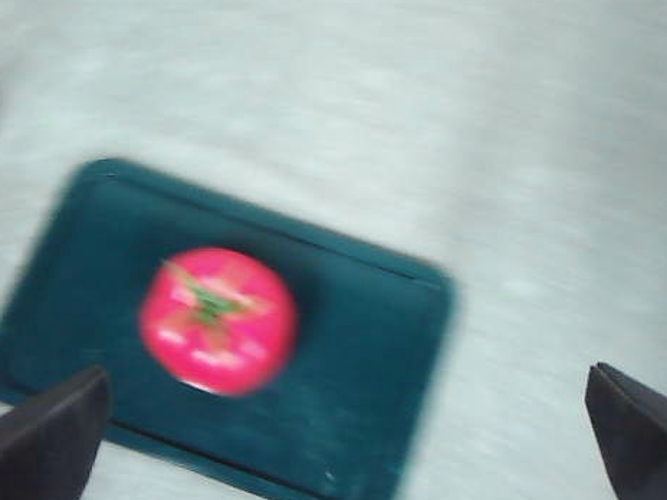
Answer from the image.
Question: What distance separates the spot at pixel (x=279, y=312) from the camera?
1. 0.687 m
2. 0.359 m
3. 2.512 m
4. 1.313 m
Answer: 2

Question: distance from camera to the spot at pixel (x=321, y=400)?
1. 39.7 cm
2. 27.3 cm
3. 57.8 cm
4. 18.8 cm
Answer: 1

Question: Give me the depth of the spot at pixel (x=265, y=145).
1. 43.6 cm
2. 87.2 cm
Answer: 1

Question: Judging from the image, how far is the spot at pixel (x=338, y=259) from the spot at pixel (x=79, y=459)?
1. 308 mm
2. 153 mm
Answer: 1

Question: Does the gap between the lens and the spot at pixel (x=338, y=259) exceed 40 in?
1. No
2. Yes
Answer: 1

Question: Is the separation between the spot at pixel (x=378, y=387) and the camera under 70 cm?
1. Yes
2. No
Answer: 1

